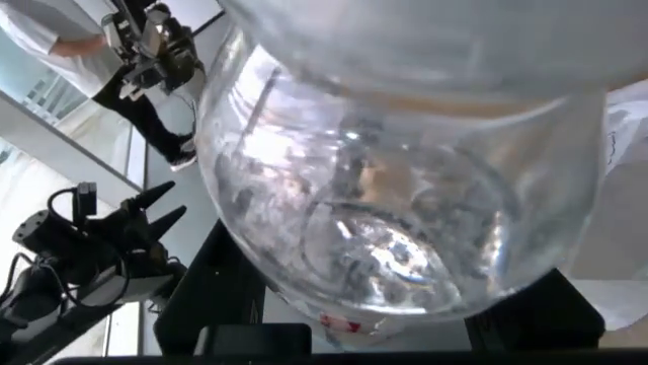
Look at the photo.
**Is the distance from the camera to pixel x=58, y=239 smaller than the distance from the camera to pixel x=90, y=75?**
yep

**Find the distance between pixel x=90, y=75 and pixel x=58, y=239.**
2.93 m

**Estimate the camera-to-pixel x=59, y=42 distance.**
2.55 m

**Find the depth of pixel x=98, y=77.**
2.84 m

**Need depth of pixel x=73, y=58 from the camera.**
2.68 m

